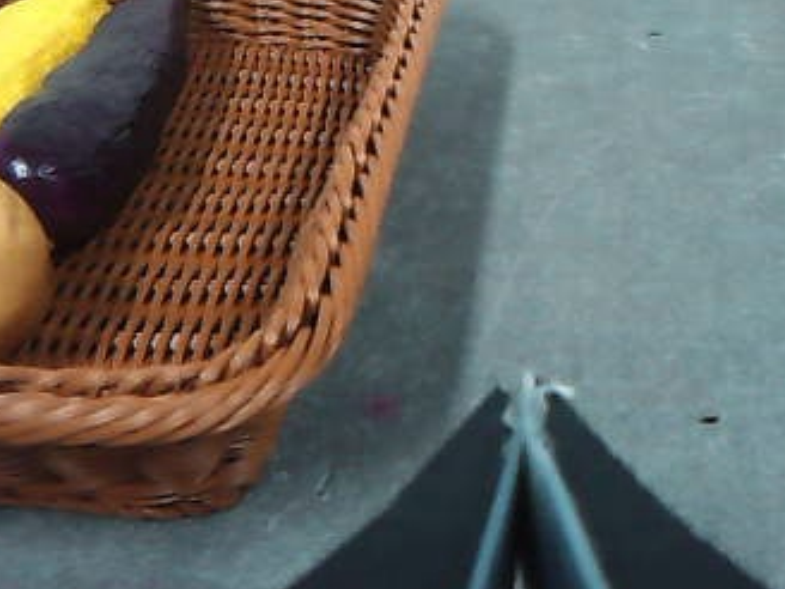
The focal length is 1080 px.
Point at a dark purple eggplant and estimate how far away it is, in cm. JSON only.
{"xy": [77, 144], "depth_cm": 30.9}
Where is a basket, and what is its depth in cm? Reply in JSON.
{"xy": [199, 312], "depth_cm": 30.7}
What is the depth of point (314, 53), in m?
0.442
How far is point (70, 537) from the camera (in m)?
0.258
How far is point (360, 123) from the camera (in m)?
0.302
